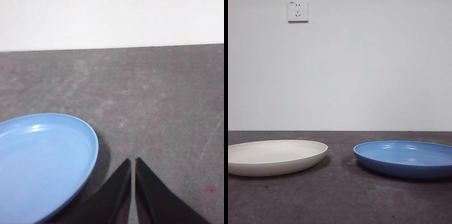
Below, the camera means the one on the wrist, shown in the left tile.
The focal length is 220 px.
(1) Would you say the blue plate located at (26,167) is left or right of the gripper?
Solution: My answer: left.
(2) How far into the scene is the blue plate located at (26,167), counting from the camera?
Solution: Roughly 0.291 m.
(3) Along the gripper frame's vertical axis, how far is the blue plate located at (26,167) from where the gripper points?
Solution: Should be 0.100 m down.
